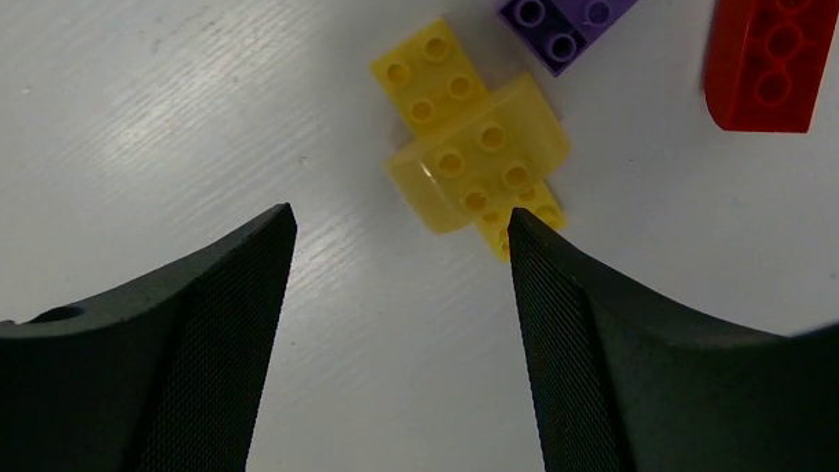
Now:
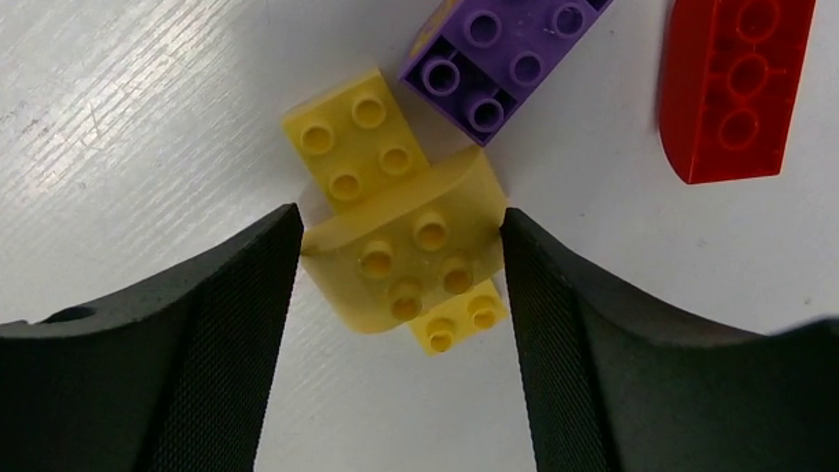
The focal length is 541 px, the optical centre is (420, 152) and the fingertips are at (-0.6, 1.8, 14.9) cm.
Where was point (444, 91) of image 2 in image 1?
[531, 24]
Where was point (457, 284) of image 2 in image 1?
[518, 180]
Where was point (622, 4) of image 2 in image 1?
out of view
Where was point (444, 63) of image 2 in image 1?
[534, 1]
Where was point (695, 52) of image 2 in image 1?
[739, 18]
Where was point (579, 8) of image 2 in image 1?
out of view
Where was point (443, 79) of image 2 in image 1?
[530, 15]
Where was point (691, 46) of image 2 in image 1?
[736, 13]
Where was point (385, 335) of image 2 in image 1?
[458, 233]
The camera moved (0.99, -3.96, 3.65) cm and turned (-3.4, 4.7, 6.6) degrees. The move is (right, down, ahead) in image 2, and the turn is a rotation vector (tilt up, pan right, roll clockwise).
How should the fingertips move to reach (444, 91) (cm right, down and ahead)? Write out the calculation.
Match in image 1: (531, 24)
Lens distortion: small
Without the rotation = (531, 24) rotated by (3.4, -4.7, -6.6) degrees = (470, -18)
Disparity in y = -18 − 91 = -109 px
Pixels from centre = -18 − 152 = -170 px
Depth = (focal length × move down − pixels from centre × move ahead) / disparity = (541 × (-3.96) − (-170) × 3.65) / (-109) = (-2142.36 − (-620.5)) / (-109) = -1521.86 / (-109) = 14.0 cm
Right of the camera = (x − centre x) × depth / focal length = (444 − 420) × 14.0 / 541 = 0.6 cm
Down from the camera = (y − centre y) × depth / focal length = (91 − 152) × 14.0 / 541 = -1.6 cm
Offset = (right, down, depth) − fingertips = (0.6, -1.6, 14.0) − (-0.6, 1.8, 14.9) = (1.2, -3.4, -0.9) cm
Between the fingers? no
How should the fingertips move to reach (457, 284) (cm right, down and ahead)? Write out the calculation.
Match in image 1: (518, 180)
Lens distortion: small
Without the rotation = (518, 180) rotated by (3.4, -4.7, -6.6) degrees = (473, 139)
Disparity in y = 139 − 284 = -145 px
Pixels from centre = 139 − 152 = -13 px
Depth = (focal length × move down − pixels from centre × move ahead) / disparity = (541 × (-3.96) − (-13) × 3.65) / (-145) = (-2142.36 − (-47.45)) / (-145) = -2094.91 / (-145) = 14.4 cm
Right of the camera = (x − centre x) × depth / focal length = (457 − 420) × 14.4 / 541 = 1.0 cm
Down from the camera = (y − centre y) × depth / focal length = (284 − 152) × 14.4 / 541 = 3.5 cm
Offset = (right, down, depth) − fingertips = (1.0, 3.5, 14.4) − (-0.6, 1.8, 14.9) = (1.6, 1.7, -0.5) cm
Between the fingers? yes
